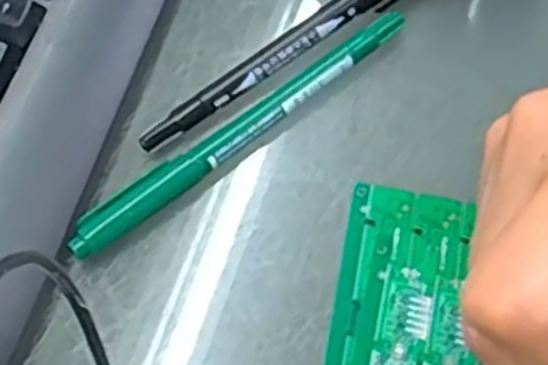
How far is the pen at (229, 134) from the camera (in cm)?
29.7
